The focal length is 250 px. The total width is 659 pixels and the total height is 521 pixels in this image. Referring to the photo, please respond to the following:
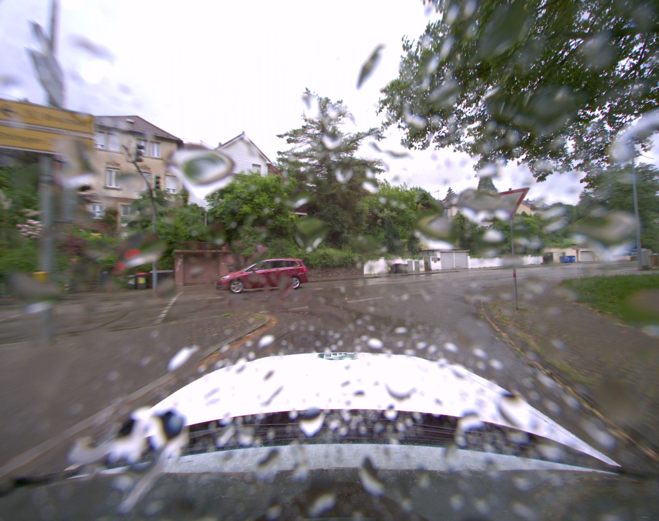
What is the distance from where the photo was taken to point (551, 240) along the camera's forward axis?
4826 cm

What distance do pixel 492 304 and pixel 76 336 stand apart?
10205 millimetres

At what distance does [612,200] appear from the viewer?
196 ft

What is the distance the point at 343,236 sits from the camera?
89.4 ft

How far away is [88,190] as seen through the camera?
4875 millimetres

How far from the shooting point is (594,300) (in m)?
6.64

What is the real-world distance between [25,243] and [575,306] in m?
28.0

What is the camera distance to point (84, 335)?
5.15 metres

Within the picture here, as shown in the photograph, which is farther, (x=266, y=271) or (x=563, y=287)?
(x=266, y=271)

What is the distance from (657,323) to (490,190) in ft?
13.5

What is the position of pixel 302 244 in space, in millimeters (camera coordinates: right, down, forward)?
(-3289, -1524, 25399)

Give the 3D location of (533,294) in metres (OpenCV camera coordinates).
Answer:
(7.07, 1.23, 8.75)

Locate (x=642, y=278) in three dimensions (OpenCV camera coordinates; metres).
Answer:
(11.30, 0.70, 9.03)

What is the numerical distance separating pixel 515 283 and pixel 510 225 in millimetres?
39467

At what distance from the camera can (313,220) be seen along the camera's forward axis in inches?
1045

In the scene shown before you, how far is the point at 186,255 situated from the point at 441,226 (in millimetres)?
50587

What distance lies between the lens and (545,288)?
9.54 metres

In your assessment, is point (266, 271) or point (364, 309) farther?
point (266, 271)

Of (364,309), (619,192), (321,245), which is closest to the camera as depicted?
(364,309)

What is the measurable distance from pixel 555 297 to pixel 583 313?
7.74 feet

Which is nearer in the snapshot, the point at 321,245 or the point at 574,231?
the point at 321,245

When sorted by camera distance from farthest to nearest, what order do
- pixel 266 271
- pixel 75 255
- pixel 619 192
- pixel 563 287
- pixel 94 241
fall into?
1. pixel 619 192
2. pixel 94 241
3. pixel 75 255
4. pixel 266 271
5. pixel 563 287

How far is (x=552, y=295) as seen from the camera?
801 centimetres
